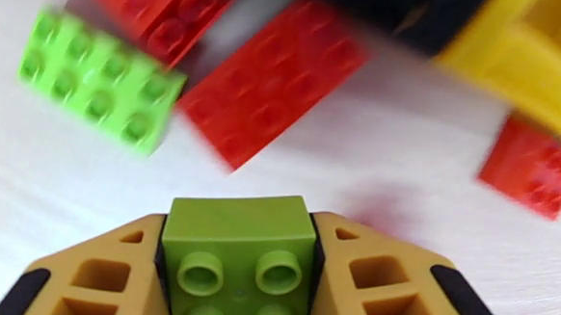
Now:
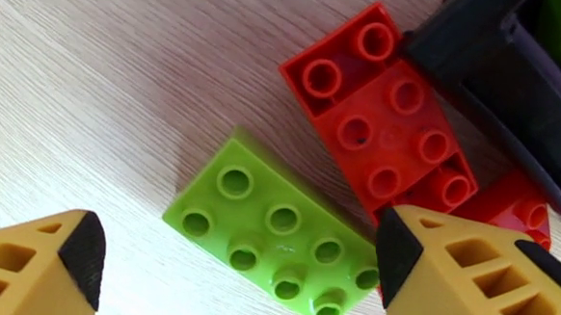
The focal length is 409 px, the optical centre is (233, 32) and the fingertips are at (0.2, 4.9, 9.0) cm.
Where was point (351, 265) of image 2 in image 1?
[139, 82]
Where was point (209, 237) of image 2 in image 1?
[37, 79]
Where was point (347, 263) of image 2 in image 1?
[135, 81]
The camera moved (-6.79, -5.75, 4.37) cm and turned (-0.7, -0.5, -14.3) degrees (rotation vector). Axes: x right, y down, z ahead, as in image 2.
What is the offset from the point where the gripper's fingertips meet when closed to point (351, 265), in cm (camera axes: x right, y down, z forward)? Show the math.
In image 1: (139, 82)
Lens distortion: too large to triangulate
Depth ≈ 9.5 cm
Right of the camera ≈ 3.3 cm
Down from the camera ≈ 6.5 cm
Offset = (right, down, depth) - fingertips = (3.3, 6.5, 9.5) - (0.2, 4.9, 9.0) = (3.1, 1.6, 0.5) cm
Between the fingers? maybe
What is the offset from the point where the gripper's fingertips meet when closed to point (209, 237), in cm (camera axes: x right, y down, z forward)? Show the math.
In image 1: (37, 79)
Lens distortion: too large to triangulate
Depth ≈ 9.9 cm
Right of the camera ≈ -0.6 cm
Down from the camera ≈ 5.5 cm
Offset = (right, down, depth) - fingertips = (-0.6, 5.5, 9.9) - (0.2, 4.9, 9.0) = (-0.8, 0.6, 0.9) cm
Between the fingers? maybe
